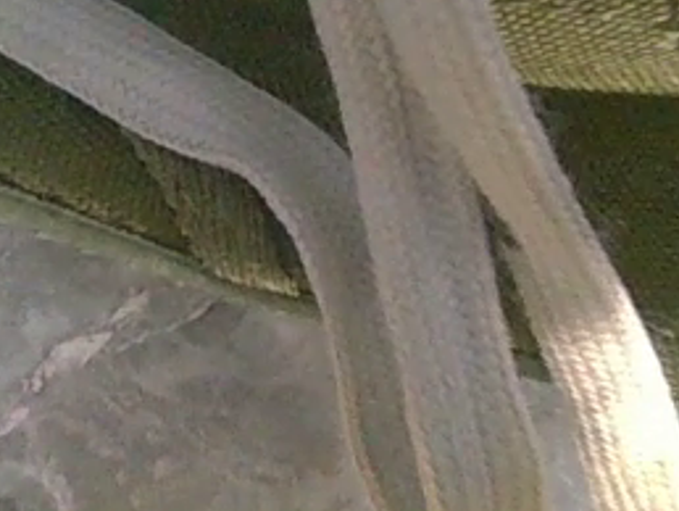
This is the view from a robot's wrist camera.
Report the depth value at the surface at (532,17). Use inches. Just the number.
3
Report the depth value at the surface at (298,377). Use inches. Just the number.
5
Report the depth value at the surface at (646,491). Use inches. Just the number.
3
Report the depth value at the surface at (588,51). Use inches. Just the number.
3
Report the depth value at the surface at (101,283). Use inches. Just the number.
5
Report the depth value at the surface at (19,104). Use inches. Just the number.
3
